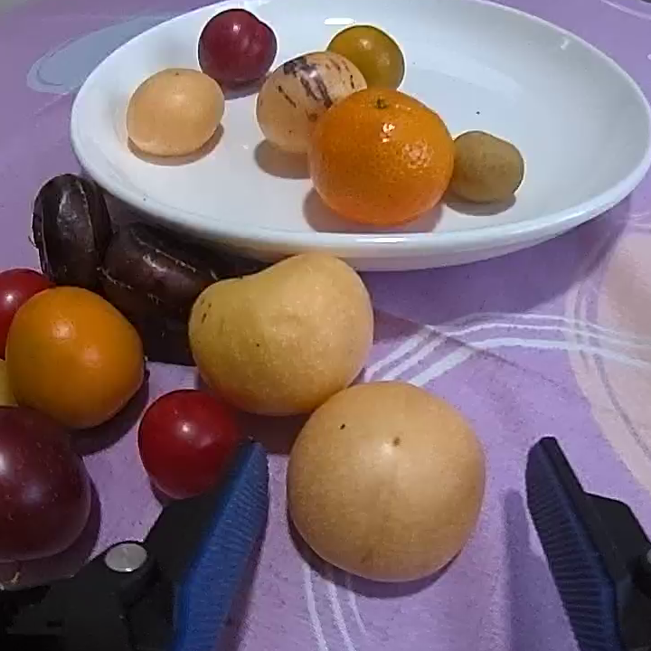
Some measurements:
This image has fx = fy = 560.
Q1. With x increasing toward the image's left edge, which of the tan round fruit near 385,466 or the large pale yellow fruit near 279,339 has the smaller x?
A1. the tan round fruit

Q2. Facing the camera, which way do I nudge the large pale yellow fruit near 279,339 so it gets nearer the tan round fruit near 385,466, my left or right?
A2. left

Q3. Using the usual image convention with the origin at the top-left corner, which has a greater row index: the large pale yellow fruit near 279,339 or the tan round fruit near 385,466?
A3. the tan round fruit

